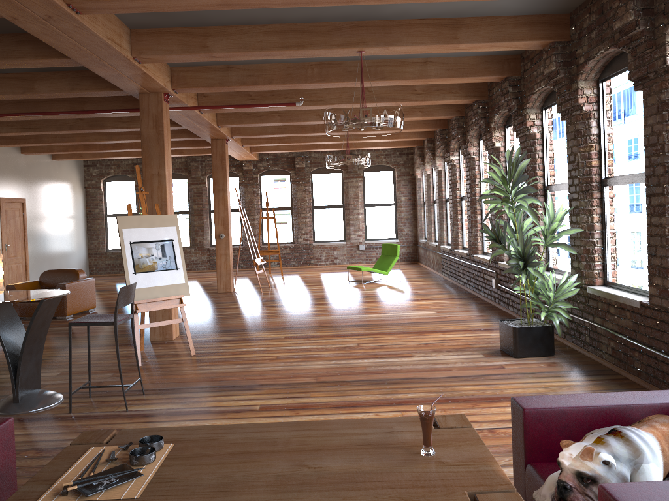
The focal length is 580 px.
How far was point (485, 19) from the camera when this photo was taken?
572 centimetres

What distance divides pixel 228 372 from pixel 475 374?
2.32 m

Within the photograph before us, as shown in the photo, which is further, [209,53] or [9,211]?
[9,211]

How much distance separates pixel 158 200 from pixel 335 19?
3.17 m

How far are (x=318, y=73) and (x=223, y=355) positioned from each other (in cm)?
356

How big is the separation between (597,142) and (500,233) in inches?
50.1

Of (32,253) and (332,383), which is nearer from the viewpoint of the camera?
(332,383)

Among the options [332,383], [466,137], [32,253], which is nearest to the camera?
[332,383]

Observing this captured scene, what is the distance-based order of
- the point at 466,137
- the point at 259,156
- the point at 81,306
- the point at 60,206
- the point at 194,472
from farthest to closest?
1. the point at 259,156
2. the point at 60,206
3. the point at 466,137
4. the point at 81,306
5. the point at 194,472

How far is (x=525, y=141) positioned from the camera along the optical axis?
286 inches

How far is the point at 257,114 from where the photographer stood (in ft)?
33.1

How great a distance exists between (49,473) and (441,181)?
1149 cm

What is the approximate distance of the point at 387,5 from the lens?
5308mm

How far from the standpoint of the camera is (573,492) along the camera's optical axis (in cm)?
208

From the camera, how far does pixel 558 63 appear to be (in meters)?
5.75

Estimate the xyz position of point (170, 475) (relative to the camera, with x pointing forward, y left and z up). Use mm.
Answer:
(2144, 606, -933)

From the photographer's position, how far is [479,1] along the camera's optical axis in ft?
17.4

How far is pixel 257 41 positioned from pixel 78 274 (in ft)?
19.7

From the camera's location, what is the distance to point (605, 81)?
18.2 ft

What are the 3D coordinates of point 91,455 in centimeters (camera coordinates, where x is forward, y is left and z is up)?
(235, 99, -94)

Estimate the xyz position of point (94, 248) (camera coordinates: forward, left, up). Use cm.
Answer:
(1638, 680, -69)

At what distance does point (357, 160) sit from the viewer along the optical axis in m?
9.83

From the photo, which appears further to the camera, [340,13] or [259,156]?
[259,156]
